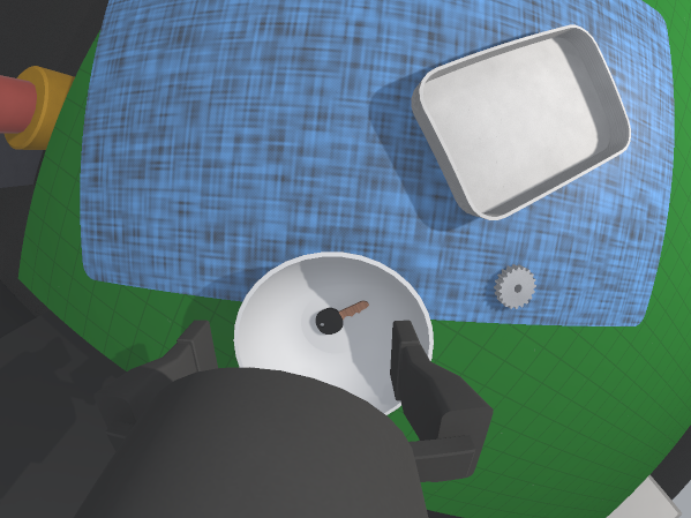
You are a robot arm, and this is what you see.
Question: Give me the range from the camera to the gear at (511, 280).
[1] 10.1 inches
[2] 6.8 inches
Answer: [1] 10.1 inches

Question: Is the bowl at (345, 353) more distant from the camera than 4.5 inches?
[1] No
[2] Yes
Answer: [2] Yes

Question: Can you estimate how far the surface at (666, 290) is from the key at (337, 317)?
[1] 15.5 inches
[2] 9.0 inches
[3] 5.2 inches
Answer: [1] 15.5 inches

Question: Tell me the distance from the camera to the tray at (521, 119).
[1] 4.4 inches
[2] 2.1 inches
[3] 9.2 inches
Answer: [3] 9.2 inches

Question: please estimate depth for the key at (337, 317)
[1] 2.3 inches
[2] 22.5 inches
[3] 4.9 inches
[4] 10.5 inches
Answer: [4] 10.5 inches

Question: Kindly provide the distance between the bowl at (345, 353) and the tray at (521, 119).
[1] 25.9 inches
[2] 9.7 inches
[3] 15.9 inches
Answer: [2] 9.7 inches

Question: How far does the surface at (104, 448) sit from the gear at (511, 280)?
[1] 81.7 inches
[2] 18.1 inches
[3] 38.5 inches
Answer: [2] 18.1 inches

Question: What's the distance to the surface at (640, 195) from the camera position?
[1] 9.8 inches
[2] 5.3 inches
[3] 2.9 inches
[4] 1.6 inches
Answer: [1] 9.8 inches

